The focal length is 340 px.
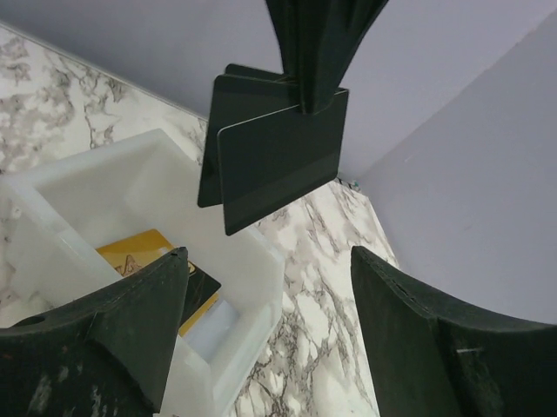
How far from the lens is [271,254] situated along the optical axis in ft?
0.86

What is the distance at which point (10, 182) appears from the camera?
0.17 metres

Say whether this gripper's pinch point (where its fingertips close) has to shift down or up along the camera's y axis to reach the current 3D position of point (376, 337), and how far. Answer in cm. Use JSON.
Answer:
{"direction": "down", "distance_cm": 2.1}

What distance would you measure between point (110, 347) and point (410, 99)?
61.2 centimetres

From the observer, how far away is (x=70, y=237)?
168mm

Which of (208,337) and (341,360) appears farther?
(341,360)

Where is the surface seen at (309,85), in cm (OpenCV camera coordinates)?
(1.2, -5.5, 14.9)

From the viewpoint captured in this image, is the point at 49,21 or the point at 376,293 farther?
the point at 49,21

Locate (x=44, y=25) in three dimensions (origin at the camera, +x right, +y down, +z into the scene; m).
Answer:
(-0.270, -0.212, 0.384)

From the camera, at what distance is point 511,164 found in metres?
0.50

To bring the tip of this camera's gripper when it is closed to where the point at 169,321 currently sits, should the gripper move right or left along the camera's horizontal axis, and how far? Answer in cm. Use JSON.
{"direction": "left", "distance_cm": 3.5}

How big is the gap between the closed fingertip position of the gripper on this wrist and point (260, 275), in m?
0.13

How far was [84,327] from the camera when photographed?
0.07 metres

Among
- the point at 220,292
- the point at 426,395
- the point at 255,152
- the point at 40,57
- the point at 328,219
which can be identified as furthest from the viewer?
the point at 328,219

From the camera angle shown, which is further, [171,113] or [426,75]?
[426,75]

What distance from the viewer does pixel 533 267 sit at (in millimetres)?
450

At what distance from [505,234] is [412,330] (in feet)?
1.64

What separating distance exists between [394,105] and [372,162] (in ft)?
0.45

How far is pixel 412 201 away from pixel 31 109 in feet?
1.84

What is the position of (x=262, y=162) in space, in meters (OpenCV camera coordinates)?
(-0.008, -0.022, 0.154)

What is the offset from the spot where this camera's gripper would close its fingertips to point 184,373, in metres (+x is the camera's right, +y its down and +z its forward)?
(-0.043, 0.063, 0.022)

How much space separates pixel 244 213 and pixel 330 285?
0.960 feet

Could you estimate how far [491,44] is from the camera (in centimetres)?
53.2

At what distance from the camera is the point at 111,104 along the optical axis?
0.36 m

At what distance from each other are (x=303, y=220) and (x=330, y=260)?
66 millimetres

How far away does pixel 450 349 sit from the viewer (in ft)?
0.20

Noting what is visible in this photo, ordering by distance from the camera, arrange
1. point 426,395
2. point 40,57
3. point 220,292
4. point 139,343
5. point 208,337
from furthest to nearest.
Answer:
1. point 40,57
2. point 220,292
3. point 208,337
4. point 139,343
5. point 426,395
